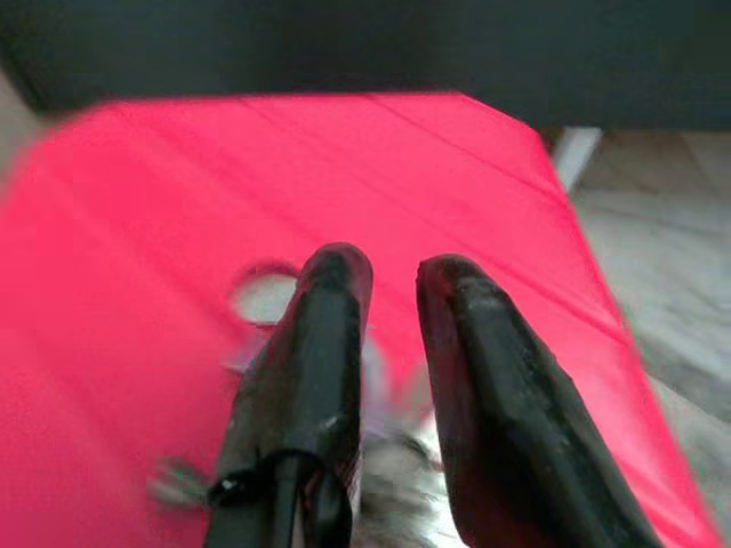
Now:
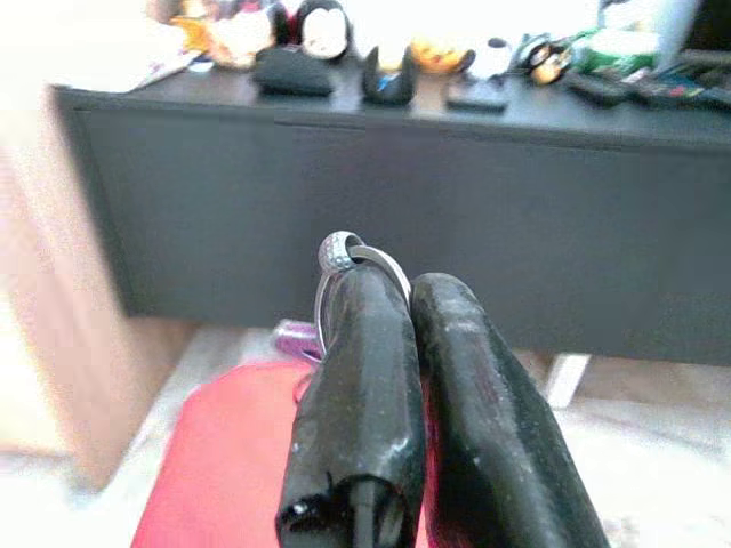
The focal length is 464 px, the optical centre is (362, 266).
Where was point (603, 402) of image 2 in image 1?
[606, 194]
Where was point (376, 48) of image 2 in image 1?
out of view
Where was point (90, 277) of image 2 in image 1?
out of view
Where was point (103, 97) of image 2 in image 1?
out of view
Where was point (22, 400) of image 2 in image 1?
out of view
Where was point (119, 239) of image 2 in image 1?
out of view
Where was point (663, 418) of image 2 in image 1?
[669, 207]
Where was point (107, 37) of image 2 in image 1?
out of view
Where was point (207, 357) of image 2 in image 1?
hidden
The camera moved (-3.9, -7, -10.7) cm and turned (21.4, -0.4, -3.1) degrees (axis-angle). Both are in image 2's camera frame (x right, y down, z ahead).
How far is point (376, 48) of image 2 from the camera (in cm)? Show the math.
In image 1: out of view, so can't triangulate
Depth ≈ 57.4 cm
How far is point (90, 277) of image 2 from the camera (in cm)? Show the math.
In image 1: out of view, so can't triangulate
Depth ≈ 64.8 cm
